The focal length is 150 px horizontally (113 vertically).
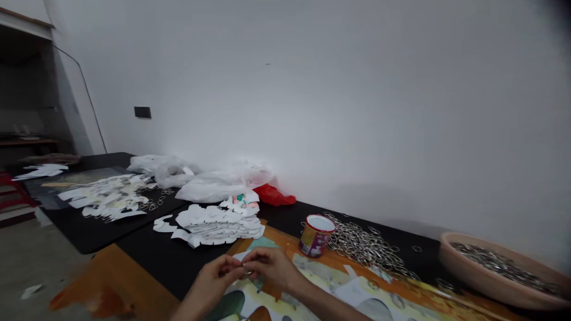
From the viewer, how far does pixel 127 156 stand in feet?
3.866

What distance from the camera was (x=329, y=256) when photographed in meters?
0.453

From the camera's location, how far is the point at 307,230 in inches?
16.05

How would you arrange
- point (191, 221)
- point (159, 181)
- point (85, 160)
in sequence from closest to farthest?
point (191, 221) < point (159, 181) < point (85, 160)

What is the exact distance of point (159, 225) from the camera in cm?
38.2

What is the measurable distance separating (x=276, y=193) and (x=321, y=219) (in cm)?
23.5

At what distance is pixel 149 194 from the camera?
0.535 metres

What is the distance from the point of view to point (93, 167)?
1.043 metres

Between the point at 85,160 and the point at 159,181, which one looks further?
the point at 85,160

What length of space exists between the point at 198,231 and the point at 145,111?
3.485 ft

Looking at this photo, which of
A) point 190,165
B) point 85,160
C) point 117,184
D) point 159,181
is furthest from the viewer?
point 85,160

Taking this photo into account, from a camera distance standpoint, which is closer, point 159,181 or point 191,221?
point 191,221

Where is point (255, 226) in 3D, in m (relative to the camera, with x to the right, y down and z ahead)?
(-0.101, 0.291, 0.473)

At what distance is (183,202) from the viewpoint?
537 millimetres

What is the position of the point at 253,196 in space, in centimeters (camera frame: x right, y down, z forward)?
(-13.2, 19.5, 58.6)

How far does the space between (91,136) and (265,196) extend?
1.850m

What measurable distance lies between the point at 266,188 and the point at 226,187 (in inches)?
6.72

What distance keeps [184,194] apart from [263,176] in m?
0.340

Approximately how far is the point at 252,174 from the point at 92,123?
1744mm

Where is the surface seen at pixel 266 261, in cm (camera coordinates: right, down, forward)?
(-4.4, 30.1, 32.4)

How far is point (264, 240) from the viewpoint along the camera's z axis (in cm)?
44.7

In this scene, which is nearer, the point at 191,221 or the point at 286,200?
the point at 191,221

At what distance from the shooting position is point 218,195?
0.548 meters
